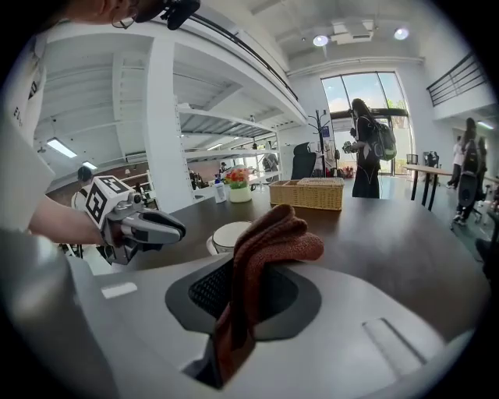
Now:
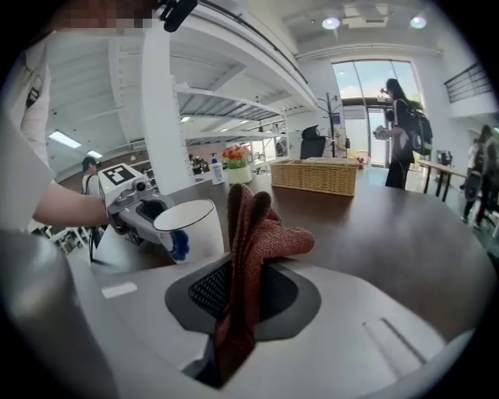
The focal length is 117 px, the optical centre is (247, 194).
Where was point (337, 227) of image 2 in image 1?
[328, 237]
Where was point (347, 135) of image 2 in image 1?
[336, 146]
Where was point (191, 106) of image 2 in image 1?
[190, 124]
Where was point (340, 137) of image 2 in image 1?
[329, 150]
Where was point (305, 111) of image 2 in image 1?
[295, 126]
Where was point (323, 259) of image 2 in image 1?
[318, 261]
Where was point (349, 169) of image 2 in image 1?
[336, 189]
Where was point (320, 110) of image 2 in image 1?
[310, 126]
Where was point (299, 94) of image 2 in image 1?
[290, 111]
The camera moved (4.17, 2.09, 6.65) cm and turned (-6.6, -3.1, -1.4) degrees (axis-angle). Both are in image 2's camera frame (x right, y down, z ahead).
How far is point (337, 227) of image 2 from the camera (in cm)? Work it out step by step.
In image 1: (328, 237)
Lens distortion: too large to triangulate
Depth ≈ 20.2 cm
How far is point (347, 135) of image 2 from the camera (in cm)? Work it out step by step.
In image 1: (336, 146)
Lens distortion: too large to triangulate
Depth ≈ 412.3 cm
